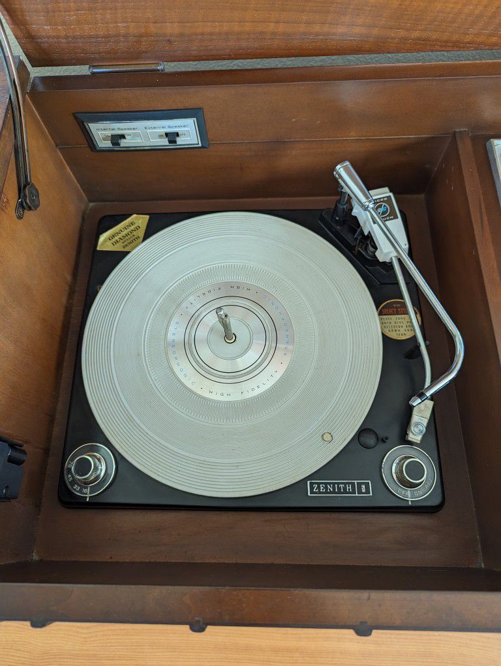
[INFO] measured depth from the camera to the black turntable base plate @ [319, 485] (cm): 56.2
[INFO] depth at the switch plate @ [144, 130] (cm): 62.0
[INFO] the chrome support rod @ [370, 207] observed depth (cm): 57.1
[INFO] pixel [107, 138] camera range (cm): 63.1
